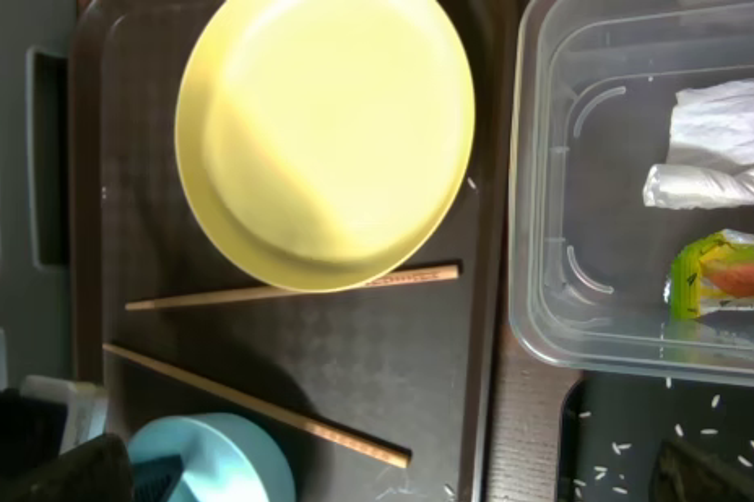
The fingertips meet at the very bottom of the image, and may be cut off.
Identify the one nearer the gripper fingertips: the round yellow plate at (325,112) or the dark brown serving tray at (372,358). dark brown serving tray
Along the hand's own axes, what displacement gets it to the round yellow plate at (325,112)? 1.4 inches to the left; 1.5 inches up; 9.9 inches forward
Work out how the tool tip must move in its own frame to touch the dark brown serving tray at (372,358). 0.3 inches to the left; 3.8 inches down; 7.8 inches forward
